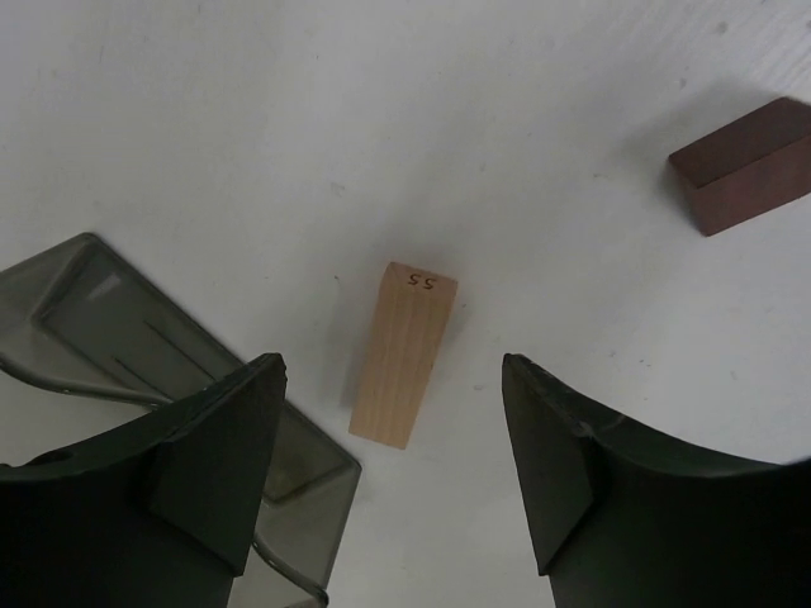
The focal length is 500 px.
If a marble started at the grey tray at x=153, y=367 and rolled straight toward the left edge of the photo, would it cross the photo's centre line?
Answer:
no
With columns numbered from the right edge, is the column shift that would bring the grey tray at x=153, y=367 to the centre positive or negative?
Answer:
negative
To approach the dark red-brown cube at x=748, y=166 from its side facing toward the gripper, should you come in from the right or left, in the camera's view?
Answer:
left
